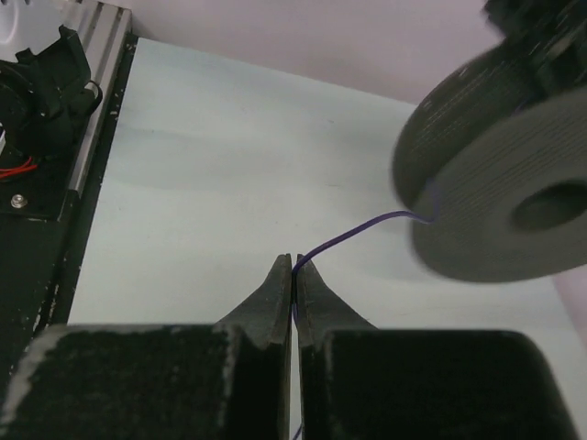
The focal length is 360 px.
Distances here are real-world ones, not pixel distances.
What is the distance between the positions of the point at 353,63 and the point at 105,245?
0.564 metres

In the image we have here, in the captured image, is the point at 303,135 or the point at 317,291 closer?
the point at 317,291

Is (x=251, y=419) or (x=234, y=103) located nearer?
(x=251, y=419)

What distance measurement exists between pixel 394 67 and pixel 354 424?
0.791 metres

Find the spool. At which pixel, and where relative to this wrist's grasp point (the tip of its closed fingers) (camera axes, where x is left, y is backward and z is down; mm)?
[495,206], offset (-136, -93, -22)

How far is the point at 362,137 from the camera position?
0.619 meters

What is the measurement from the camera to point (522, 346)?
0.034 metres

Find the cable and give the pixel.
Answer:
(353,232)

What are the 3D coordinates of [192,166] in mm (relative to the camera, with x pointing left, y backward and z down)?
(138, -480, -63)

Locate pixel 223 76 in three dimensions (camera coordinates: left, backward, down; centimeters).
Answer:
(11.8, -58.7, -22.3)

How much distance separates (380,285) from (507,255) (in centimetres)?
20.7

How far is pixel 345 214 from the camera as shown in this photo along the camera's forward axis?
1.700ft

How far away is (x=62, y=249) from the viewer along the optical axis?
14.68 inches

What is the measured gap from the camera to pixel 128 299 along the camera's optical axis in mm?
369

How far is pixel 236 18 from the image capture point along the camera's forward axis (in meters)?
0.627

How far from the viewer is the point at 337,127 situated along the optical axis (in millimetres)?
610

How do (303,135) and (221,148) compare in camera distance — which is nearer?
(221,148)

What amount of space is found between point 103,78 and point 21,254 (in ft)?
0.908

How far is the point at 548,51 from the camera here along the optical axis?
19.7 centimetres
